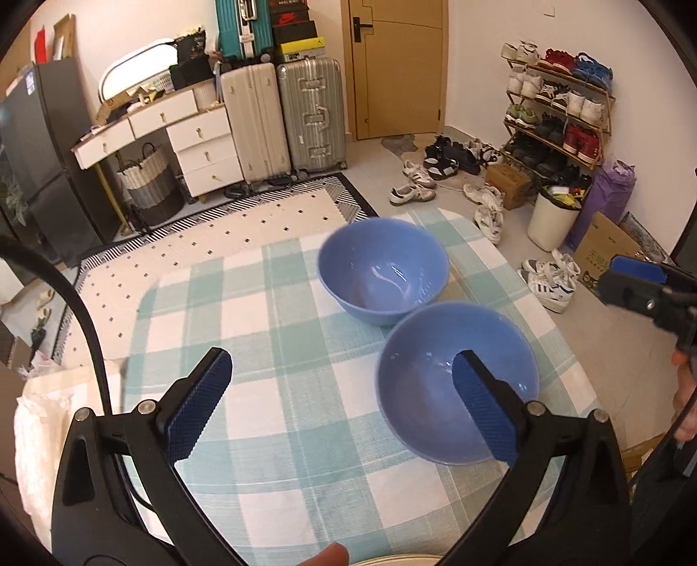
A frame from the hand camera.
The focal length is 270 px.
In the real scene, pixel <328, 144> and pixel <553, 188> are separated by 1.51m, point to point.
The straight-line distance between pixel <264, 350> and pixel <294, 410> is 0.12m.
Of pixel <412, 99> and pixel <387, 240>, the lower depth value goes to pixel <387, 240>.
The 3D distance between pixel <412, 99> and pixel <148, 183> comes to 2.60m.
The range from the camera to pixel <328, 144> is 1.76m.
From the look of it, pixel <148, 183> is 1.53m from the camera.
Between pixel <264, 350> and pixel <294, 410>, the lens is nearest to pixel <294, 410>.
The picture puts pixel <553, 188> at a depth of 1.08m.
